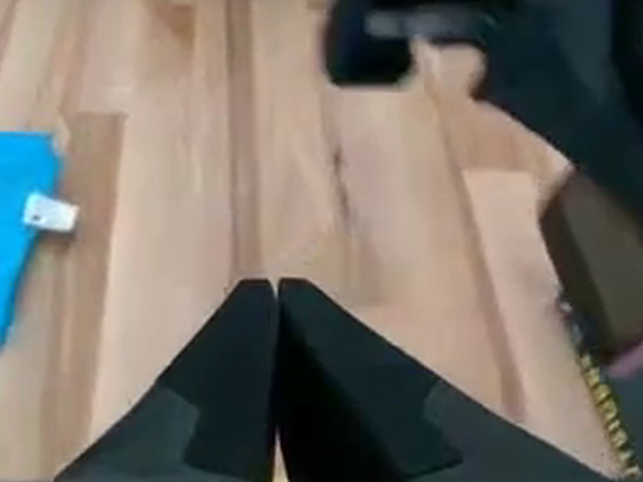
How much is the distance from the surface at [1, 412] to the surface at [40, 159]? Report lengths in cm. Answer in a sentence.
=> The estimated distance from the surface at [40, 159] to the surface at [1, 412] is 16 cm.
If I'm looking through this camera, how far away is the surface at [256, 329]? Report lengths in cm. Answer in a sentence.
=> The distance from the camera to the surface at [256, 329] is 9 cm.
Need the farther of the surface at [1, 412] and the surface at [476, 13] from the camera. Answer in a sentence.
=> Seen from the camera, of the surface at [1, 412] and the surface at [476, 13] the further one is the surface at [1, 412].
